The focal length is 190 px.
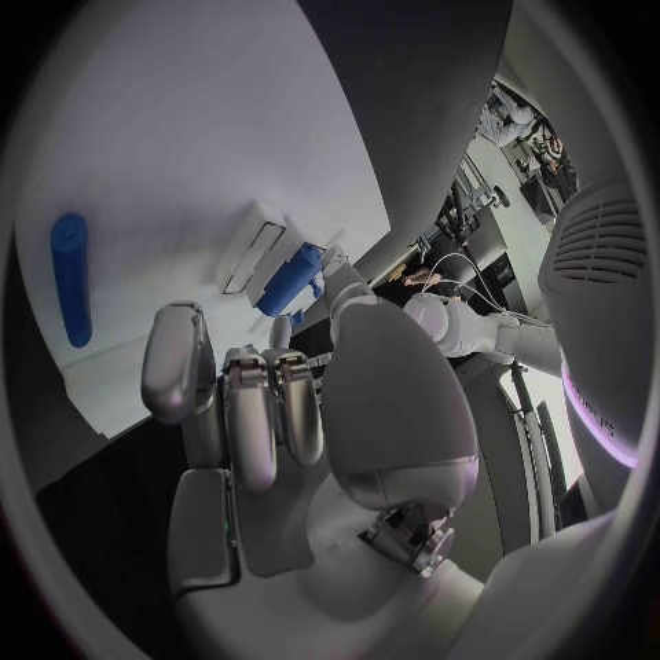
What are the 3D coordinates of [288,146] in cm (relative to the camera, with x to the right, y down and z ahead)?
(-1.8, -7.1, 7.2)

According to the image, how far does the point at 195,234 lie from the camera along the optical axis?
0.076 m

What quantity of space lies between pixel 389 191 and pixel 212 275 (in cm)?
19.8

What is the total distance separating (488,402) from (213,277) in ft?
7.921

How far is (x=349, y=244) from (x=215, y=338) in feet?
0.633

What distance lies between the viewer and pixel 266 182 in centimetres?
8.2

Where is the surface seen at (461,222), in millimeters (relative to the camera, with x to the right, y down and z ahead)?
(577, -367, 613)

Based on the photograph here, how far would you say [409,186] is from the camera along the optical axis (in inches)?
8.03

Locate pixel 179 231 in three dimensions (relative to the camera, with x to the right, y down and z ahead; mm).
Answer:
(-70, -37, 67)

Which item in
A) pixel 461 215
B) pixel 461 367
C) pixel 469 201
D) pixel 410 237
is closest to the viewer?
pixel 410 237

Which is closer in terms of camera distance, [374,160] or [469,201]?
[374,160]

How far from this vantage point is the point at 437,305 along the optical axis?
32.2 cm

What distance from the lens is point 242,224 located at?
0.096 m

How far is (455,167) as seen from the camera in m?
0.224

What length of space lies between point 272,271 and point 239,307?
0.219 ft

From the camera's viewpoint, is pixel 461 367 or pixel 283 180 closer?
pixel 283 180

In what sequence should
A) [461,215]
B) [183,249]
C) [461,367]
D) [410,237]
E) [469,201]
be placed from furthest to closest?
[461,367] → [469,201] → [461,215] → [410,237] → [183,249]

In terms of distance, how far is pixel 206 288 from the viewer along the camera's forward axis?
115 millimetres

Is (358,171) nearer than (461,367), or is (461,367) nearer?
(358,171)

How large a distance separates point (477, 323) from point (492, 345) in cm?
9.6

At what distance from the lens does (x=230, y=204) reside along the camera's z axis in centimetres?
7.8

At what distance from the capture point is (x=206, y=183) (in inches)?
2.37

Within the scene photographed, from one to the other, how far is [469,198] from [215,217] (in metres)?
1.657
